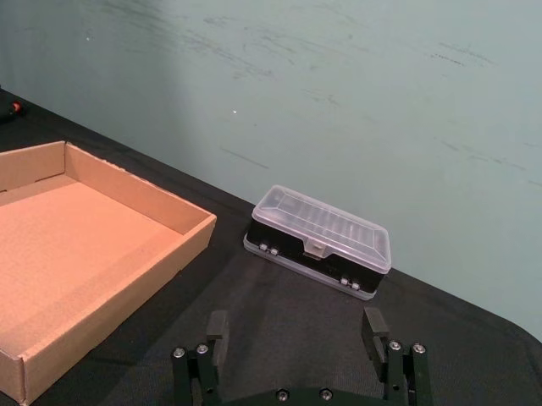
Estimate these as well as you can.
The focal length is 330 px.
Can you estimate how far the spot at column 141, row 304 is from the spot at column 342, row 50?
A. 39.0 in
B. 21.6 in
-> B
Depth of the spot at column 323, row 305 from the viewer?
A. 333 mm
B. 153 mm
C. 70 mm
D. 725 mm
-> A
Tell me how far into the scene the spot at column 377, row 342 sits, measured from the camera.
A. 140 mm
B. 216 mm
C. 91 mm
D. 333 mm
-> A
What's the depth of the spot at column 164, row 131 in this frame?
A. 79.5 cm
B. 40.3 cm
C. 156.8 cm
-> A
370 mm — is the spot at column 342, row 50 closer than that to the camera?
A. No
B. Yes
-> A
